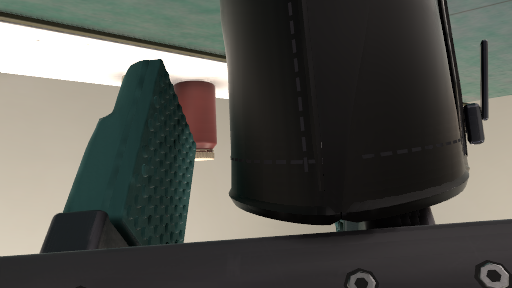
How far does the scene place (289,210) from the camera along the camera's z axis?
0.066 metres

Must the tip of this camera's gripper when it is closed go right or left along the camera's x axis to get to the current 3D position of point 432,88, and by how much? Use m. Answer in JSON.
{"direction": "right", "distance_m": 0.032}

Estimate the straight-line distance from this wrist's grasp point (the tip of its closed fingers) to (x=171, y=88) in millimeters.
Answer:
24

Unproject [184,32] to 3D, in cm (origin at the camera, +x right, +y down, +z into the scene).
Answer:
(-11.3, -17.6, 67.6)

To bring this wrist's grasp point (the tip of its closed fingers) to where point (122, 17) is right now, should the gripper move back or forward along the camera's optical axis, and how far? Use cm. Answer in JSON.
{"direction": "forward", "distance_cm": 47.6}

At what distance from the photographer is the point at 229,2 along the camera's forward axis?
0.085 m

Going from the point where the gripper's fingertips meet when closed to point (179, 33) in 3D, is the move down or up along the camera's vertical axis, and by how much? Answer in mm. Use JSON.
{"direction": "up", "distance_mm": 161}

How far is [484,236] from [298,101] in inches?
1.33

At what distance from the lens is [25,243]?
1.706 meters

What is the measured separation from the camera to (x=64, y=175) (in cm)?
182.3

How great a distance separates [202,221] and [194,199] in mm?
125

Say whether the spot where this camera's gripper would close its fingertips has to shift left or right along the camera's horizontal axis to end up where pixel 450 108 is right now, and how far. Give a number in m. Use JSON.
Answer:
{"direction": "right", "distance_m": 0.038}

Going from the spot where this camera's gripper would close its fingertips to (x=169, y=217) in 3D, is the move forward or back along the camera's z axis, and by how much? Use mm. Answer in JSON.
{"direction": "back", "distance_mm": 18}

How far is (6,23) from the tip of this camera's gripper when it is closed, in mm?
583

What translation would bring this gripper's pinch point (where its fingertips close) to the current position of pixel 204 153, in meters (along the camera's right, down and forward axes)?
(-0.110, 0.034, 0.802)

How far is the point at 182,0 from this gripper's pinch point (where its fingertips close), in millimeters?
471

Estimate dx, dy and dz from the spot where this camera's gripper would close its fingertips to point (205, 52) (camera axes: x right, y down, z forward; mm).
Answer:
(-89, -151, 643)

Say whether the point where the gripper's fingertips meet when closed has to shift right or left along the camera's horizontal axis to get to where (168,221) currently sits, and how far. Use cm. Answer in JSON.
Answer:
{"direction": "left", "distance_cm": 2.1}

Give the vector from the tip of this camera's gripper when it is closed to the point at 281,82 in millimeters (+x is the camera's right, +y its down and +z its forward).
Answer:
(6, 4, -61)

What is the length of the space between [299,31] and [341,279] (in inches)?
1.52
